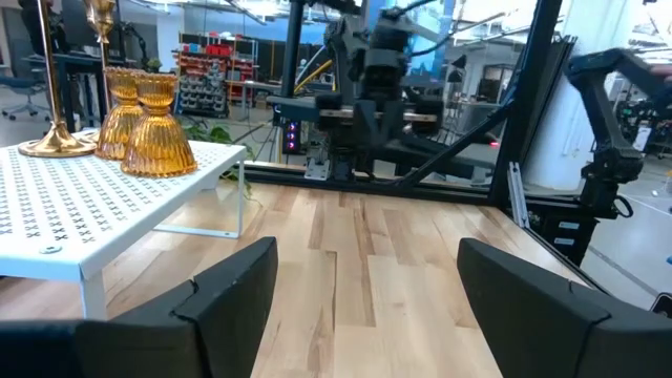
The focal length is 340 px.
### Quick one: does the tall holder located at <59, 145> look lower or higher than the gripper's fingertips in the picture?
Higher

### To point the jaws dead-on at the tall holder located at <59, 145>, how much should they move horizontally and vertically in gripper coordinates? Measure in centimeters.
Left 33.8 cm / down 2.7 cm

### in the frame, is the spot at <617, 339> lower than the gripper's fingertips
Yes

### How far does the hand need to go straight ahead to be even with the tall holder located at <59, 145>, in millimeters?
290 mm

